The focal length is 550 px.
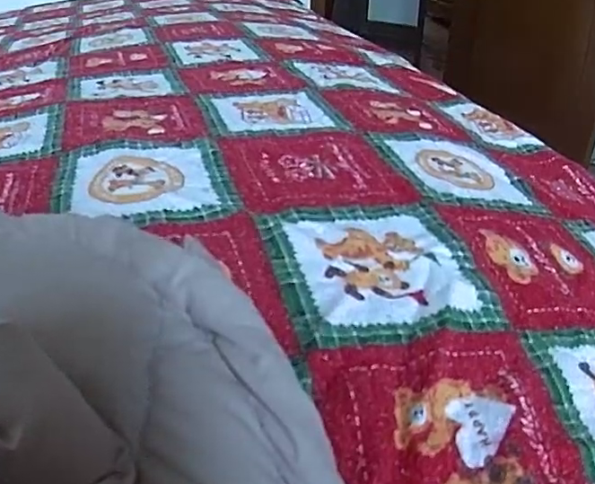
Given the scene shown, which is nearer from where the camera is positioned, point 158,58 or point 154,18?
point 158,58

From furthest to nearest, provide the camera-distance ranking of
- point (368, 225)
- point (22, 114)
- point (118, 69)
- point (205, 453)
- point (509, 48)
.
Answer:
point (509, 48)
point (118, 69)
point (22, 114)
point (368, 225)
point (205, 453)

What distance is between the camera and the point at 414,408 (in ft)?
0.549

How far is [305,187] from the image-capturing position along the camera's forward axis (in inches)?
11.19

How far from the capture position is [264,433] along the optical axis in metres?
0.108

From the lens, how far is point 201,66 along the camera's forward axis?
18.66 inches

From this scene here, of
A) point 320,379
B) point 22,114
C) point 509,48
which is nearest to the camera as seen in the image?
point 320,379

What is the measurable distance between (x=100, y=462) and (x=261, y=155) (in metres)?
0.240

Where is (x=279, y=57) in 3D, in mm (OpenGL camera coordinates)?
(-8, 175, -506)

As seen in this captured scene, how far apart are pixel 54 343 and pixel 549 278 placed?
0.224m

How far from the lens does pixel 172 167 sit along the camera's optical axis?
0.957ft

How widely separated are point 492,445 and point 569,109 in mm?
2019

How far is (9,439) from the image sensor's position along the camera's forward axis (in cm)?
7.9

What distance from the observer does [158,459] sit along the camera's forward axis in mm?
95

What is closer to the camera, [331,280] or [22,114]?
[331,280]

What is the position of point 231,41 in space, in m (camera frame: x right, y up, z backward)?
(-0.056, 0.213, -0.555)

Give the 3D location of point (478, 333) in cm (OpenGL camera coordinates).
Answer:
(7.0, -3.1, -20.2)

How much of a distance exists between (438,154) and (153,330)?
272 mm

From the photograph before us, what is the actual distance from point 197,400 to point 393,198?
0.197m

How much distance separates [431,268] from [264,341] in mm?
123

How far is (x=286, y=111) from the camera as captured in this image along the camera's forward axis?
0.377m

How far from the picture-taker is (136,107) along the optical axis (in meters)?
0.372
